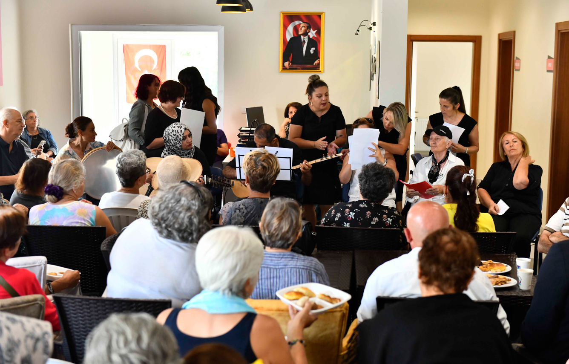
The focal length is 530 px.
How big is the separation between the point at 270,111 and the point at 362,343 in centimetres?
622

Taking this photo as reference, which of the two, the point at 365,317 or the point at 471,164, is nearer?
the point at 365,317

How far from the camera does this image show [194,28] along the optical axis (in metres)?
7.09

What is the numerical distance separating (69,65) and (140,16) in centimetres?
122

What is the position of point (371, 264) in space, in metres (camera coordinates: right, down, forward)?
(0.42, 0.40, 2.57)

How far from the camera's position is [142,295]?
195 centimetres

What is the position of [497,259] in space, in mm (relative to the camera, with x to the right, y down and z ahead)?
(1099, 401, 2752)

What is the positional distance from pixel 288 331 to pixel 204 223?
63 cm

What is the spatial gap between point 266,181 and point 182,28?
466cm

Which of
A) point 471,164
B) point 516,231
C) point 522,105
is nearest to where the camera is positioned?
point 516,231

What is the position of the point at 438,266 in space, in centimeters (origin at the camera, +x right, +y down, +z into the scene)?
(43, 24, 151)

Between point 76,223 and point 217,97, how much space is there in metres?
4.63

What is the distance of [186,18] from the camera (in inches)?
290

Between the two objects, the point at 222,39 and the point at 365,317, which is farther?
the point at 222,39

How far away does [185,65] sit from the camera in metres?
7.58

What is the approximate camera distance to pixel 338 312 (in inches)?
67.7

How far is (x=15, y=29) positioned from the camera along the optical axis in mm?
7160

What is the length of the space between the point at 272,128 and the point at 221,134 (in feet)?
7.99

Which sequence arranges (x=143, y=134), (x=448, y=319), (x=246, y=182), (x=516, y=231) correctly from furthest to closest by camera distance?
(x=143, y=134) → (x=516, y=231) → (x=246, y=182) → (x=448, y=319)

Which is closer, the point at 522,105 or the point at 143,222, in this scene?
the point at 143,222

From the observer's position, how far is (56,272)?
2.46m

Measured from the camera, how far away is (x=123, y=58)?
295 inches

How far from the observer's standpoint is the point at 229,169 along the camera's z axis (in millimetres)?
4766
